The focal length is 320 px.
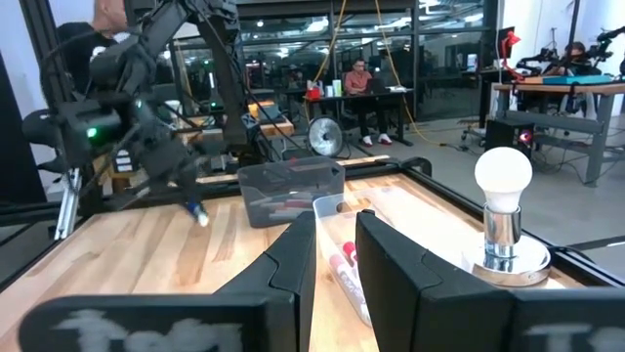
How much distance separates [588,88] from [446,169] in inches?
49.48

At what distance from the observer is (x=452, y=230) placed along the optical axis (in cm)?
50.7

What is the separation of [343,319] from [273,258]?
0.309m

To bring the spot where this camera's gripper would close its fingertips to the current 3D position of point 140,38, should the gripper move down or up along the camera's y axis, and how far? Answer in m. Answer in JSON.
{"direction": "up", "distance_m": 0.217}

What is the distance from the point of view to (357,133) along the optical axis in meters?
4.123

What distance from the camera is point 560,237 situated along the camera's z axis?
2032mm

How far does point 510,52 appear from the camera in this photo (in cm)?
339.2

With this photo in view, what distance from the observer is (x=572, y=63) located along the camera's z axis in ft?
9.431

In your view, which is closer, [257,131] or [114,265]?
[114,265]

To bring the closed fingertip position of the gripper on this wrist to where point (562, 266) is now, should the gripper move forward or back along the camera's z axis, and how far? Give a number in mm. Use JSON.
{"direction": "forward", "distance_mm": 270}

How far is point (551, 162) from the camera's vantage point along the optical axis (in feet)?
11.011

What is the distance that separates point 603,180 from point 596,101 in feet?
2.441

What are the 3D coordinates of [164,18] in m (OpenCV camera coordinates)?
(-0.234, -0.248, 0.503)

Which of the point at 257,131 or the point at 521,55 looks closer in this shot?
the point at 257,131

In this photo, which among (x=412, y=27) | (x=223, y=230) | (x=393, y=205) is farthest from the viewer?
(x=412, y=27)

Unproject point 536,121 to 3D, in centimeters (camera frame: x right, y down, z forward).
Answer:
(213.4, -48.9, 297.9)

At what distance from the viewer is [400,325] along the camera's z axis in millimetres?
69

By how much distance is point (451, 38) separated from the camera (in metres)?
4.199

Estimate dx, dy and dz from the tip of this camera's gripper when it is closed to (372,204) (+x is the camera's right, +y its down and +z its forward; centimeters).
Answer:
(11.1, 4.4, 52.3)

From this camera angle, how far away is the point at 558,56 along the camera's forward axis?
2991 mm

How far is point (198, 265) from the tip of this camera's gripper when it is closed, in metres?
0.418

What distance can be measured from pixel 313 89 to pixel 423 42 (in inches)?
70.56

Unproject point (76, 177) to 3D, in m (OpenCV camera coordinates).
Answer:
(-0.480, 0.008, 0.644)

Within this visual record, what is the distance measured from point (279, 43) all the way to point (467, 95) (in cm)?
266.7

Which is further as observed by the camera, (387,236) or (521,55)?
(521,55)

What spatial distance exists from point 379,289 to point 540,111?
3.816 metres

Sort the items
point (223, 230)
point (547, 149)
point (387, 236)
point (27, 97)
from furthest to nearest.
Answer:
point (547, 149), point (27, 97), point (223, 230), point (387, 236)
